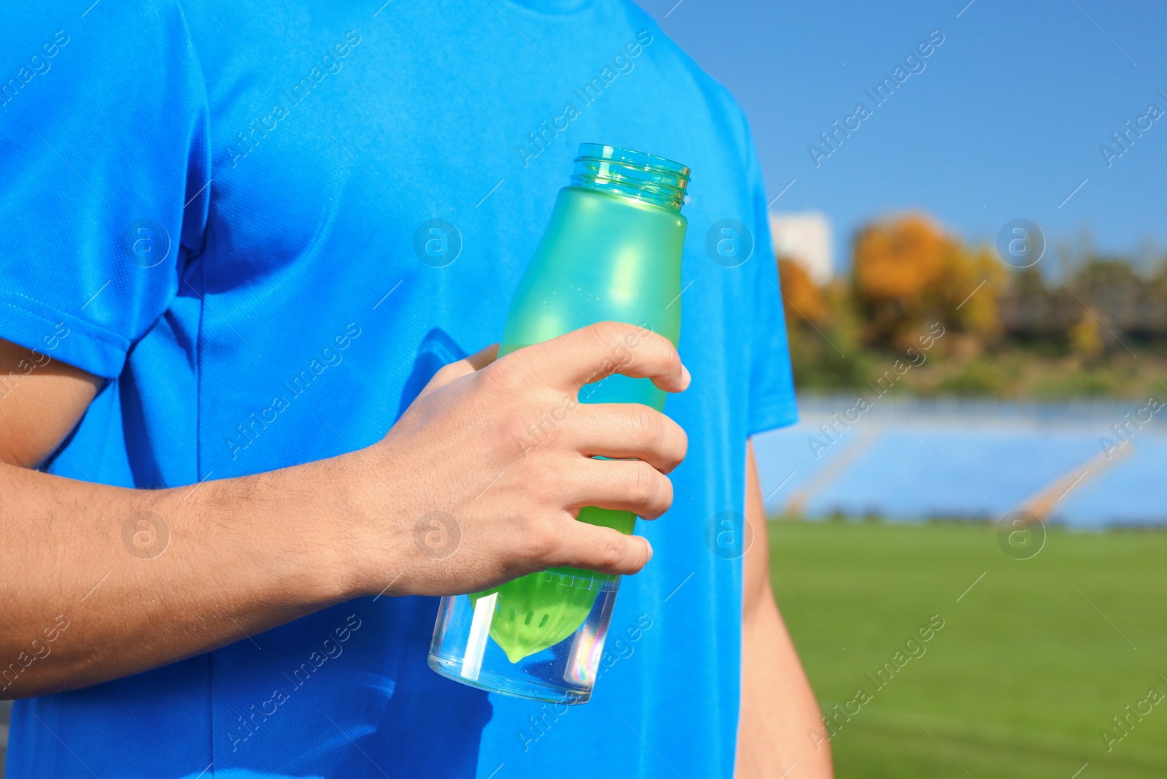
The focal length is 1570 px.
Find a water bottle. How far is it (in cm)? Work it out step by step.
Location: (551, 303)
Opposite edges: (518, 695), (630, 153)
Apparent size = √((630 − 518)² + (695 − 153)²) = 553 px
Actual size ≈ 21.5 cm
Depth = focal length × actual size / apparent size = 1570 × 21.5 / 553 = 61.0 cm
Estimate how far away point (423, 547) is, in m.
0.562
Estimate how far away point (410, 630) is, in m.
0.657
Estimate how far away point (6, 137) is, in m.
0.593
